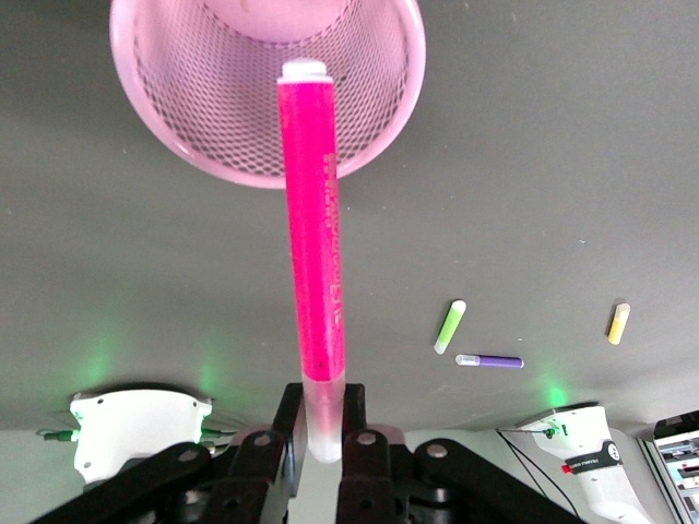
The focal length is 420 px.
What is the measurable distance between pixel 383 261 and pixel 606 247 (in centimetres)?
23.0

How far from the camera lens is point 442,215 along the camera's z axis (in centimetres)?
34.8

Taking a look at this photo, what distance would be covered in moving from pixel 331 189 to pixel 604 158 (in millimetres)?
279

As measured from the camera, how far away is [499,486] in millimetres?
96

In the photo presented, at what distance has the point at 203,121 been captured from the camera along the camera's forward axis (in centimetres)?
15.9

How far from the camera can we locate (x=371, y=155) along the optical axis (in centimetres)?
15.8

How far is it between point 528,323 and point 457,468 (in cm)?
51.0

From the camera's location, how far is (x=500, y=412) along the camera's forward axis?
3.313 ft

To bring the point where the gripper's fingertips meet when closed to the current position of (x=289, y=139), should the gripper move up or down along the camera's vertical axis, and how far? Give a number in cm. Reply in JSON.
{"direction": "up", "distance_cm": 9.8}

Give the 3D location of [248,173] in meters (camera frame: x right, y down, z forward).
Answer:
(-0.040, -0.036, 0.160)

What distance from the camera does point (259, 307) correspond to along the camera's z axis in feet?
1.434

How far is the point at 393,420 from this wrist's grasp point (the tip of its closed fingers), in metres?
0.831

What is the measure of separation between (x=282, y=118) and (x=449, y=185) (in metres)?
0.221

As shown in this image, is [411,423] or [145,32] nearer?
[145,32]

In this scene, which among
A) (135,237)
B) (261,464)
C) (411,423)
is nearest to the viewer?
(261,464)

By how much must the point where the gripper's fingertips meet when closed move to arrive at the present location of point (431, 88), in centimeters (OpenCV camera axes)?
(5.7, -16.7, 8.4)

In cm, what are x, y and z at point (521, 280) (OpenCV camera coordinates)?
(18.3, 1.4, 45.9)

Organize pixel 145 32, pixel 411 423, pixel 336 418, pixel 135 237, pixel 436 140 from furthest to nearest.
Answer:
pixel 411 423, pixel 135 237, pixel 436 140, pixel 336 418, pixel 145 32

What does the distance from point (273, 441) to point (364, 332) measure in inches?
16.01

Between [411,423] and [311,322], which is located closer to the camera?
[311,322]

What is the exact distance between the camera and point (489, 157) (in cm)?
30.0

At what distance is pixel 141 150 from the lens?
0.259 m

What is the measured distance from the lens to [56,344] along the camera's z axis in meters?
0.451

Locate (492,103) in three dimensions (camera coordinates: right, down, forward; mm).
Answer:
(86, -102, 261)

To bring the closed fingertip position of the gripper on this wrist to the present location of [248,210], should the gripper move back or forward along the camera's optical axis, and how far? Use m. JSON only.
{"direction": "forward", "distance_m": 0.151}

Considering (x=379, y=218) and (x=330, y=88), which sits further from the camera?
(x=379, y=218)

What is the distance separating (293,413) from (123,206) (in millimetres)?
231
